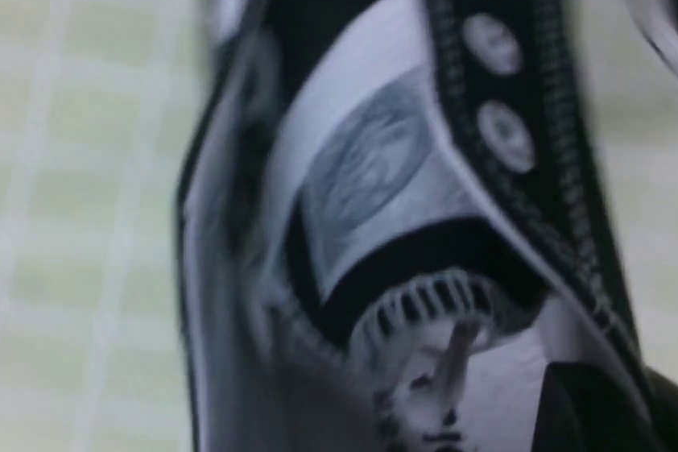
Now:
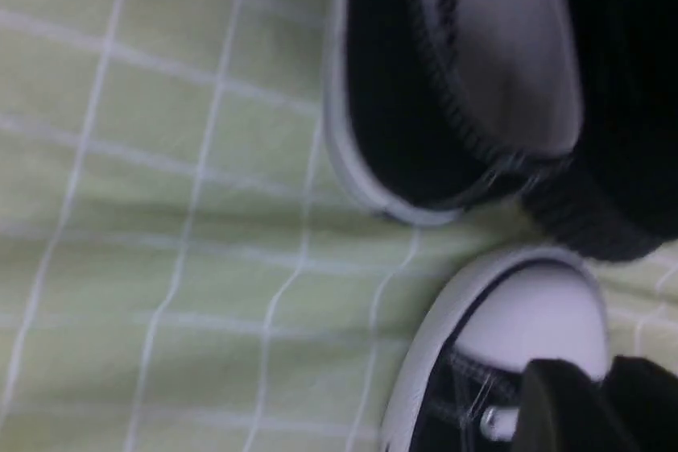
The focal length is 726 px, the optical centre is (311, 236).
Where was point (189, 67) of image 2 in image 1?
out of view
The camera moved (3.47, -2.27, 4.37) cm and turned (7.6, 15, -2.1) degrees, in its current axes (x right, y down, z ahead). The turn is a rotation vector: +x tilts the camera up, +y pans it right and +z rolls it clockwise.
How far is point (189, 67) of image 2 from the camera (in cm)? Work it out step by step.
Same point in image 1: out of view, so can't triangulate
Estimated depth ≈ 32.0 cm
